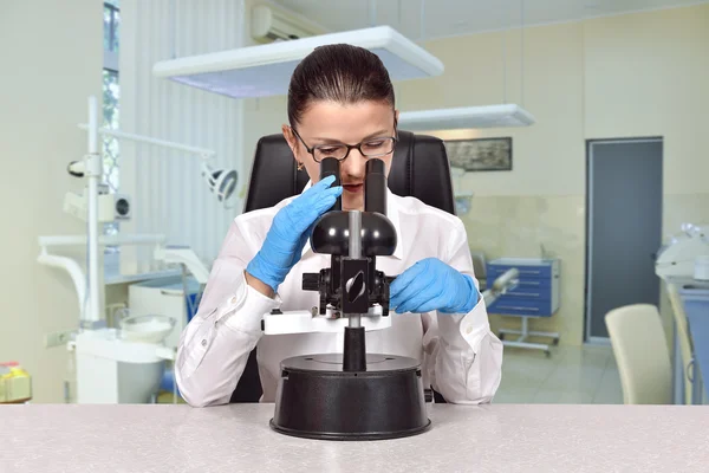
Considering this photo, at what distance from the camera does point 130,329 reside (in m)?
2.71

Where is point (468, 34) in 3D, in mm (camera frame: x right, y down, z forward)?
(1189, -2101, 7141)

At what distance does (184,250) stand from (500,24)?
15.5 feet

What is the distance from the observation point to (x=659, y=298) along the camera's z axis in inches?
256

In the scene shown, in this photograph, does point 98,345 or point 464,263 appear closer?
point 464,263

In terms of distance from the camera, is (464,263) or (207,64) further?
(207,64)

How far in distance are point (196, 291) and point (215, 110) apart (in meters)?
1.52

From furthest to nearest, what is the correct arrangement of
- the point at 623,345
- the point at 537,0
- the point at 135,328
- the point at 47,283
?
the point at 537,0 → the point at 47,283 → the point at 135,328 → the point at 623,345

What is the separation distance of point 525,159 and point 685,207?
1.54 m

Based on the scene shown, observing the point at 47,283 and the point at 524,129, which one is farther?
the point at 524,129

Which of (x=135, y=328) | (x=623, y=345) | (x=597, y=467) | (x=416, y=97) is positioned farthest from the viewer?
(x=416, y=97)

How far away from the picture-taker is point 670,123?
6289 millimetres

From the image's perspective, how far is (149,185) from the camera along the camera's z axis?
168 inches

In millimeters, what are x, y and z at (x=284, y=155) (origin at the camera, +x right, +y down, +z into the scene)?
(-147, -169, 1430)

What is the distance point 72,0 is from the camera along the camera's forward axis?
3.69m

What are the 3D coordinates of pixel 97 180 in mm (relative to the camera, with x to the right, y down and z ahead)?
(-1100, -240, 2930)

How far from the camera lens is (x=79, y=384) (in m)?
2.81

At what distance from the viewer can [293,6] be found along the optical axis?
6266 mm

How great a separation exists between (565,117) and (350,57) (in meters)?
6.09

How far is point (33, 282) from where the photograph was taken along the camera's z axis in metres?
3.54

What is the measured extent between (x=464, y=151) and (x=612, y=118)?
1468 millimetres

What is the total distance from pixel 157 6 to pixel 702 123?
4779 mm

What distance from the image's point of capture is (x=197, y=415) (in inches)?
36.6
